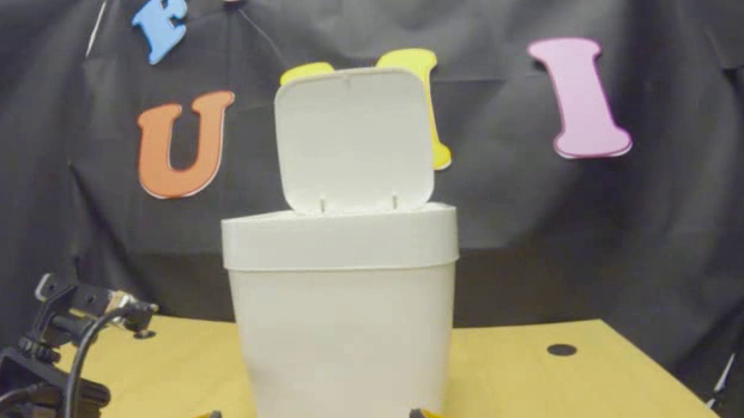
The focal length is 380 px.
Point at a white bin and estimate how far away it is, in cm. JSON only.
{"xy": [339, 264], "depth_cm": 29.2}
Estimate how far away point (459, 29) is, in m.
0.668
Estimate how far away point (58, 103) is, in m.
0.921
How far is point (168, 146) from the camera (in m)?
0.943
